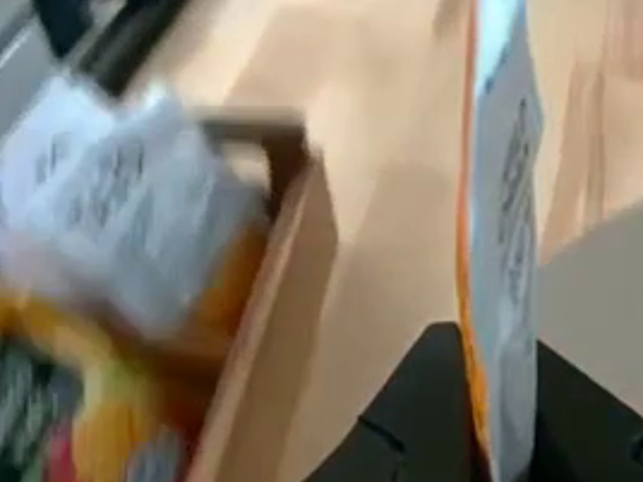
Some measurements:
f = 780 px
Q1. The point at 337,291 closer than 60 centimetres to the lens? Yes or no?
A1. Yes

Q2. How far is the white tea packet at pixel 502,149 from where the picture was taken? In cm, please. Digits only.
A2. 7.5

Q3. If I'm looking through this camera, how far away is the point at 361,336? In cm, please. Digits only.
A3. 28.5

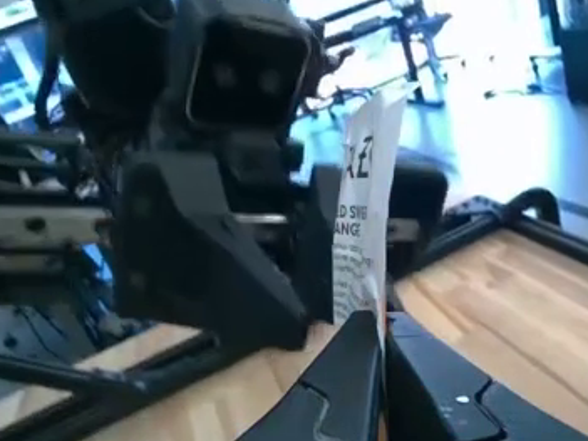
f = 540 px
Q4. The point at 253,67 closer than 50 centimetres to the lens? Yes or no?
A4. Yes

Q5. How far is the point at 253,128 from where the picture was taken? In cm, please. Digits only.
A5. 22.5

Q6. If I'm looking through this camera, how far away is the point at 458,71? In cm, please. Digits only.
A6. 500.6

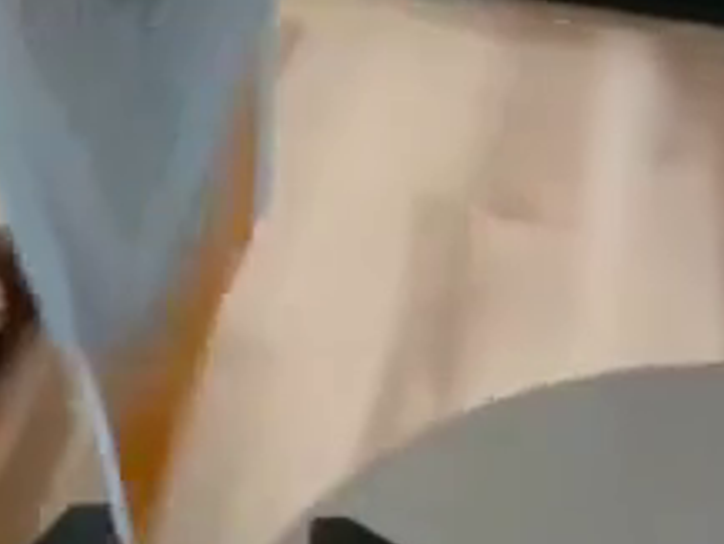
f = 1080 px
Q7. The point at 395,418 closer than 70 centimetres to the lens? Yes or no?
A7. Yes

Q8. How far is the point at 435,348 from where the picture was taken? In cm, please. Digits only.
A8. 33.8

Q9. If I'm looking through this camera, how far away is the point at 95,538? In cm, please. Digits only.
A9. 9.4

